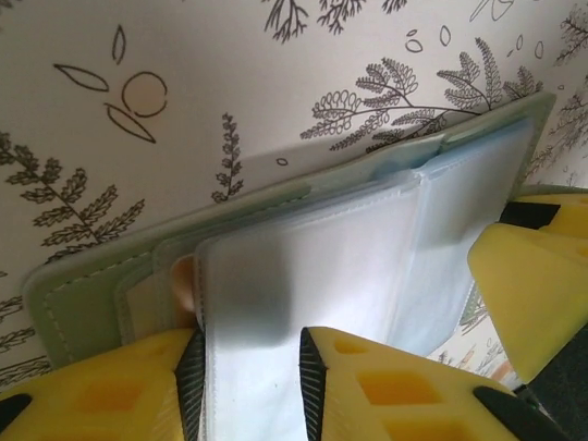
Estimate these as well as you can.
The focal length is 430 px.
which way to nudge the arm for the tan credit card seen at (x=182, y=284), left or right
left

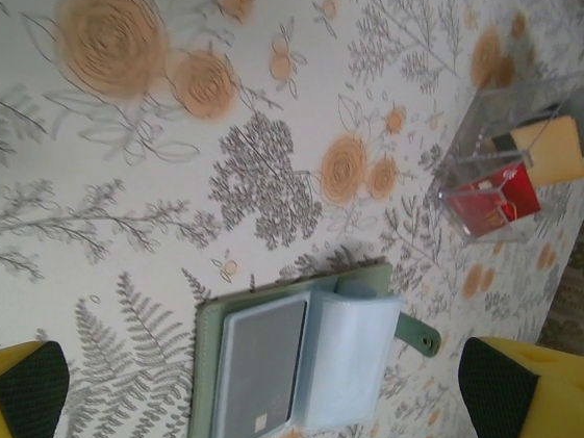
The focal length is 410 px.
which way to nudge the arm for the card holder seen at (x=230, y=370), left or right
left

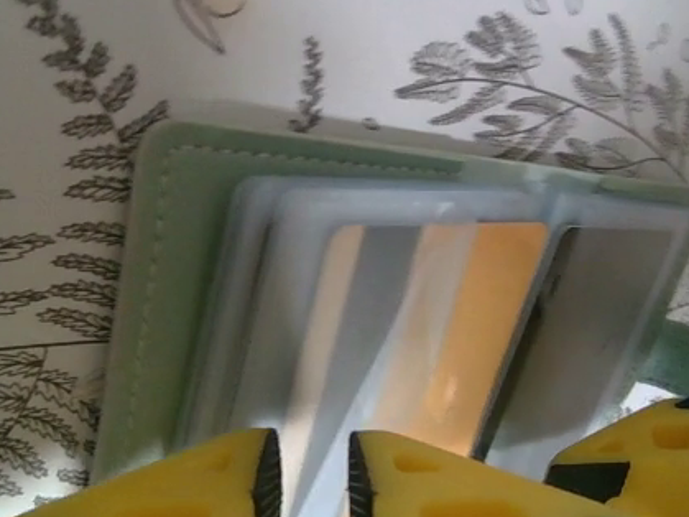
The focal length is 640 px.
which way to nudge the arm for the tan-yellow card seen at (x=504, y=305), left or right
right

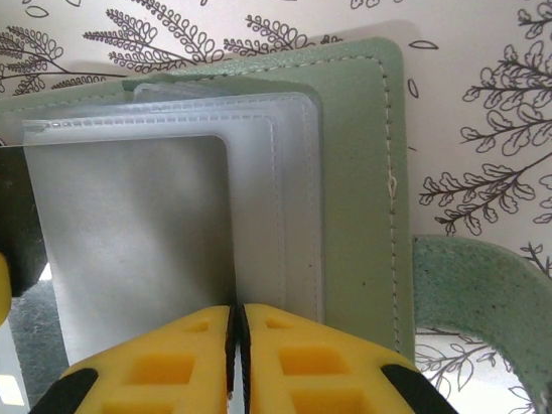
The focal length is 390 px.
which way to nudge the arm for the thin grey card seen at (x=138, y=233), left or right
left

